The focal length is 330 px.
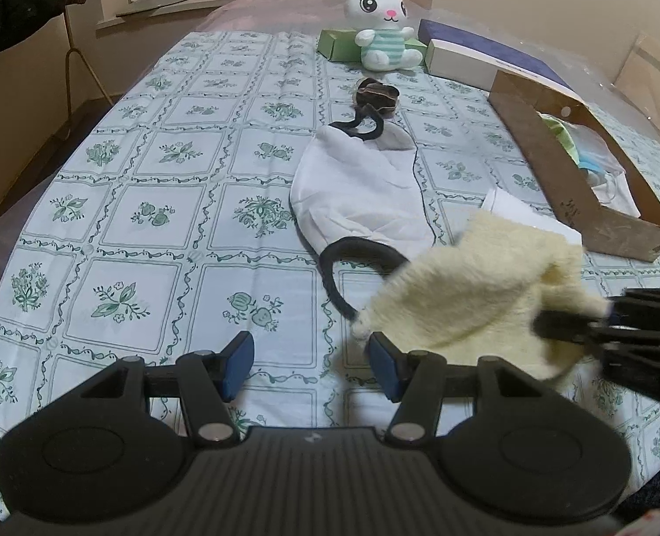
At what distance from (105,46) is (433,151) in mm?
1587

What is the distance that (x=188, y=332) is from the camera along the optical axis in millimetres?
197

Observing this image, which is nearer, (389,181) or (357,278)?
(357,278)

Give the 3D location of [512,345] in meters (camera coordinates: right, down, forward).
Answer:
(0.116, 0.050, 0.181)

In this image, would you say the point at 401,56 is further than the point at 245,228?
Yes

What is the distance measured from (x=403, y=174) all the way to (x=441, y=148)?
102 mm

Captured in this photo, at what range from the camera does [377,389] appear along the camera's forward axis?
0.633 ft

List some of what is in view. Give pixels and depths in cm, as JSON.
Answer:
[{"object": "yellow towel", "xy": [475, 296], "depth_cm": 16.2}, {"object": "cardboard box", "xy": [559, 164], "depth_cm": 30.6}, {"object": "flowered tablecloth", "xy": [146, 208], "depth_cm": 25.2}, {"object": "plush bunny", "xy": [381, 24], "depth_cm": 41.2}, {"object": "brown scrunchie", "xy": [376, 96], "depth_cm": 35.7}]

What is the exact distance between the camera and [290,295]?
0.731 feet

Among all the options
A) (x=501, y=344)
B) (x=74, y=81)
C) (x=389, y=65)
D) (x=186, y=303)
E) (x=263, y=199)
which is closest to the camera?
(x=501, y=344)

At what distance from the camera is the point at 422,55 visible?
1.667 ft

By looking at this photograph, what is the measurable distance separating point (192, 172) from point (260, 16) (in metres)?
0.663

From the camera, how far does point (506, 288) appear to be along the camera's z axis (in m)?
0.163

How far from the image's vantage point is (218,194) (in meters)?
0.270

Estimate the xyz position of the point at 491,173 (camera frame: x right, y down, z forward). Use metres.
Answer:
(0.190, -0.109, 0.341)

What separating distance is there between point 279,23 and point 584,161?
697mm

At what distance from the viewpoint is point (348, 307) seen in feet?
0.717

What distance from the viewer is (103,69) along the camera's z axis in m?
1.077
